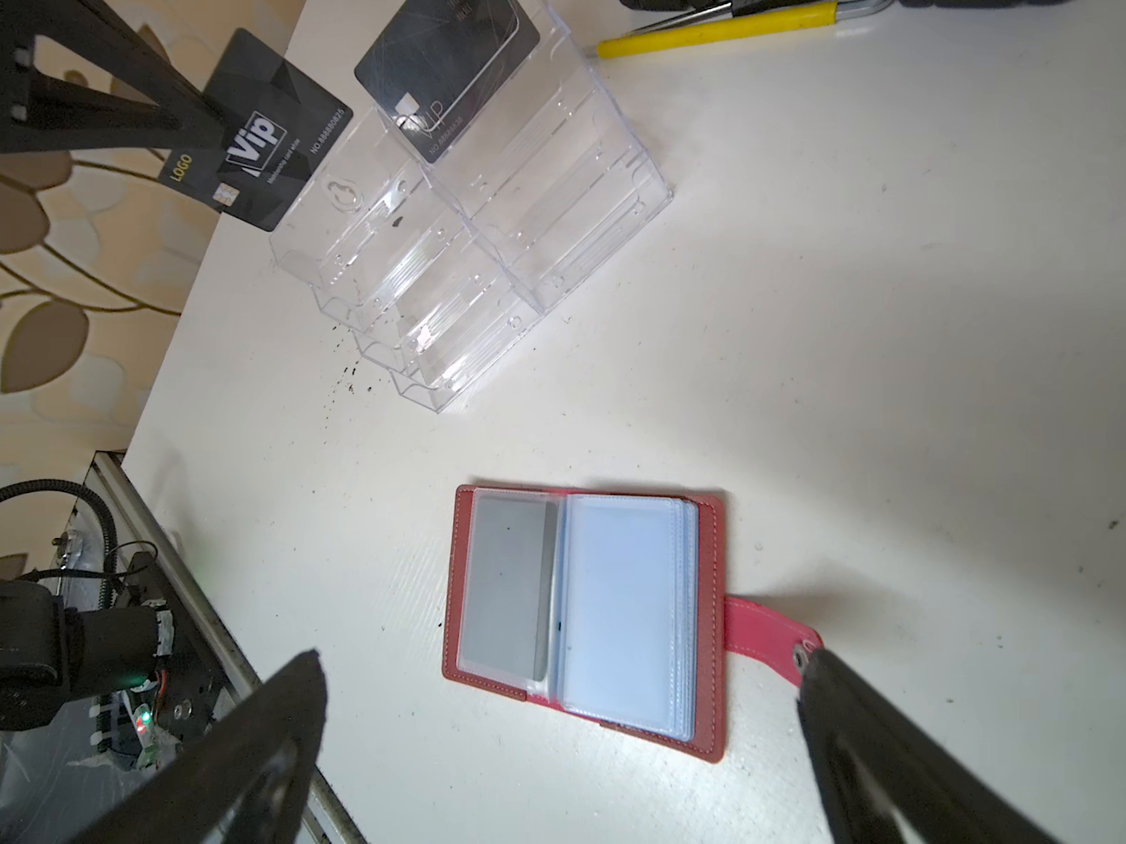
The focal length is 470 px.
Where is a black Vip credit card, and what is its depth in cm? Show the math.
Pixel: (284, 118)
Endpoints: (220, 210), (296, 69)
Size in pixels = sqrt((296 - 220)^2 + (210 - 69)^2) = 160 px
True size: about 8.0 cm
Distance from the camera = focal length * true size / size in pixels = 470 * 8.0 / 160 = 23.5 cm
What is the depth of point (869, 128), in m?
0.218
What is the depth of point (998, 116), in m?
0.195
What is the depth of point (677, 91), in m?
0.272
